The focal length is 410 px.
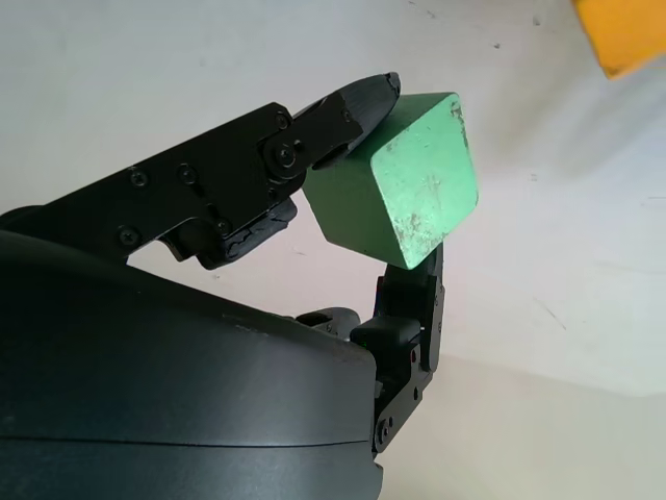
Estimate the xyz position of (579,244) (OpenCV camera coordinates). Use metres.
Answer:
(0.242, -0.007, 0.414)

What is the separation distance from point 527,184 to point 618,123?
81 mm

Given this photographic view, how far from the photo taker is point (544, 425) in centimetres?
95.0

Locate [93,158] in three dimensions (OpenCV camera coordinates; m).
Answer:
(-0.238, -0.088, 0.388)

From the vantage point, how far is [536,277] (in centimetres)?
47.0

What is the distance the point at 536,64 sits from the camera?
268 mm

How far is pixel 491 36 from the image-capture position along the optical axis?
0.257 metres

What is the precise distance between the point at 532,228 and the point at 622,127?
12.5 centimetres

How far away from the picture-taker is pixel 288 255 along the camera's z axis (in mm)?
484

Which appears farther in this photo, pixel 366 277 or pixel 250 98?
pixel 366 277

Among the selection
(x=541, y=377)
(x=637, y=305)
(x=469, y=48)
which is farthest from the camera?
(x=541, y=377)

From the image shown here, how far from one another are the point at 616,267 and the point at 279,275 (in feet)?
1.268

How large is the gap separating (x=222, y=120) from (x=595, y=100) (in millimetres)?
281

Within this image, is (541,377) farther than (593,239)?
Yes

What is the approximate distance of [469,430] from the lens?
89.4 cm

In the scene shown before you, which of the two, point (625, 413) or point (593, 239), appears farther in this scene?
point (625, 413)

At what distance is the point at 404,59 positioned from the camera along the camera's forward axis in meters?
0.276

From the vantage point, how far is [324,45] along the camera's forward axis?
274mm

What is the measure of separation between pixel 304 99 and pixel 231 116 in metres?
0.064

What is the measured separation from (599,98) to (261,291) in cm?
43.5

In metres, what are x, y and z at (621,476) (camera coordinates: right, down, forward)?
(0.637, 0.513, 0.922)

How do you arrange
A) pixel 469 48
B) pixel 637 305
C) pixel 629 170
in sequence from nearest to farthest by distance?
pixel 469 48 < pixel 629 170 < pixel 637 305

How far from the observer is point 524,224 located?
39.9 cm
